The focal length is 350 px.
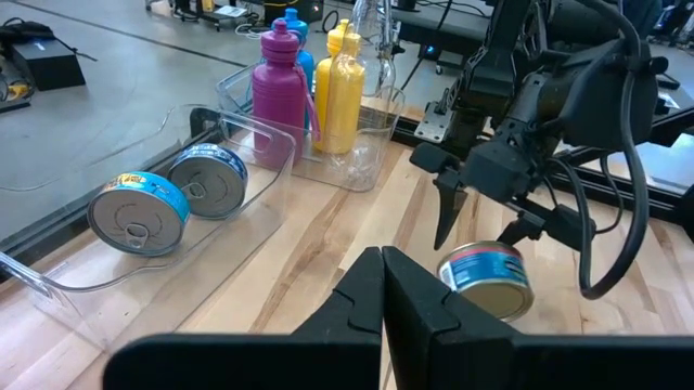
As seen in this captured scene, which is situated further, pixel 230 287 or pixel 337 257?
pixel 337 257

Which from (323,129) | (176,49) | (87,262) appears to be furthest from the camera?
(176,49)

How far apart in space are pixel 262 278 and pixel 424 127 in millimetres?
427

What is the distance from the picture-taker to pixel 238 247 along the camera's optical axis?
0.398 metres

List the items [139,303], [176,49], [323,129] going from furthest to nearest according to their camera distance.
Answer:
[176,49], [323,129], [139,303]

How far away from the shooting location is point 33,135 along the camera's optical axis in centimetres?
200.8

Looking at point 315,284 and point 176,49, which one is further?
point 176,49

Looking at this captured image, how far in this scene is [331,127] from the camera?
50.2 cm

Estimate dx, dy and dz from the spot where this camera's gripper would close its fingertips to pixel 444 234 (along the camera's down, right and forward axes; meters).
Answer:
(0.021, 0.094, 0.279)

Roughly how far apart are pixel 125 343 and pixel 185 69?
10.759 feet

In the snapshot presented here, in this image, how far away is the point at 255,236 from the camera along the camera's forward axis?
0.414m

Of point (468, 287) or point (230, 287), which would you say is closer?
point (468, 287)

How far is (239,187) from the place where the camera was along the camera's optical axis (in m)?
0.405

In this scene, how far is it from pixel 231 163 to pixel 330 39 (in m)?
0.233

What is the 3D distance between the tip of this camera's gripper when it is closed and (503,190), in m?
0.222

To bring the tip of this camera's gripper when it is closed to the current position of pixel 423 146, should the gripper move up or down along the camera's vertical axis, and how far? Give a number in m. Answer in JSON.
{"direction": "up", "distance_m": 0.075}

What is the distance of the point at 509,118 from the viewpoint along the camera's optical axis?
343 millimetres

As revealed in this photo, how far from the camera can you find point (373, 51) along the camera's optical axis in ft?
1.489

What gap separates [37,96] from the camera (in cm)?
235.8

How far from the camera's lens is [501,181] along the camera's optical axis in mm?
293

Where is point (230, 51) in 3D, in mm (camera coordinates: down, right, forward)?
(-1511, -1227, 3586)

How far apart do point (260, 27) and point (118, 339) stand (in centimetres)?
469.6

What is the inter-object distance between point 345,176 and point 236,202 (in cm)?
17.4

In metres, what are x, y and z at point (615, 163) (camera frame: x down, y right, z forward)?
(-0.068, 0.504, 0.661)

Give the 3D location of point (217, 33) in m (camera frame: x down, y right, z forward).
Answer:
(-1.917, -1.534, 4.037)

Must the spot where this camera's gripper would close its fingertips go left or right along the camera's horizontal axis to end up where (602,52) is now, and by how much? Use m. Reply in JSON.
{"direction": "right", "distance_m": 0.177}

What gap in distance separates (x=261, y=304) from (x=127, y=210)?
0.158 m
